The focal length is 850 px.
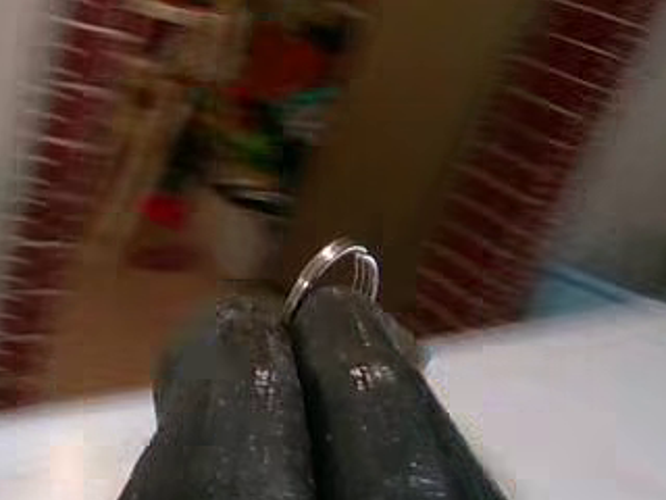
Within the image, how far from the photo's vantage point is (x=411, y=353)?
0.09 meters

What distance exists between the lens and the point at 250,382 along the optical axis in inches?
2.85

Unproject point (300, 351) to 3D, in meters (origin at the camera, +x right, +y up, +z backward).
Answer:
(-0.003, -0.010, -0.082)

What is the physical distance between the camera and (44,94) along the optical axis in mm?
717

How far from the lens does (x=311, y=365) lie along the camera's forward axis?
7.8cm

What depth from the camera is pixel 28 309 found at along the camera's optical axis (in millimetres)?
793

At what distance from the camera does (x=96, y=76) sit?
736mm

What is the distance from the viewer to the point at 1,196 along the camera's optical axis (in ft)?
2.46

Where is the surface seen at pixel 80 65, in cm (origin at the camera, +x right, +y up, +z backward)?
(-22.0, 16.0, -72.2)

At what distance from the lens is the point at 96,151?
783 mm

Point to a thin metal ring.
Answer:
[325,259]
